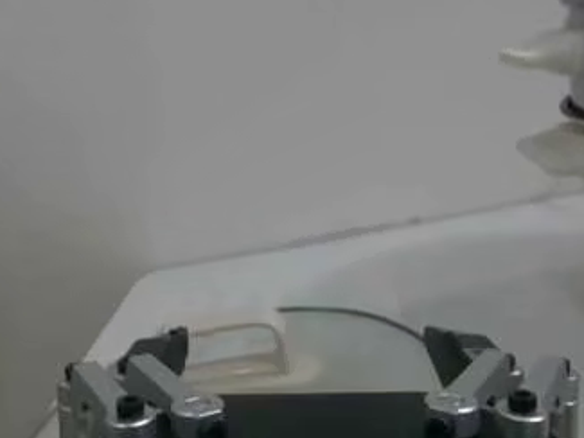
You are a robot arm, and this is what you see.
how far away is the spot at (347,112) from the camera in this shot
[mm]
It's about 659 mm away.
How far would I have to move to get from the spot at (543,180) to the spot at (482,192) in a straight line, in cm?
About 6.9 cm, straight-line.
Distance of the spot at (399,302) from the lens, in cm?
Depth: 50.2 cm.
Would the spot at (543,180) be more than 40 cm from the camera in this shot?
yes
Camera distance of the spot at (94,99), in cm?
Close to 65.3 cm.
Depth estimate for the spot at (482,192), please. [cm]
About 68.5 cm.
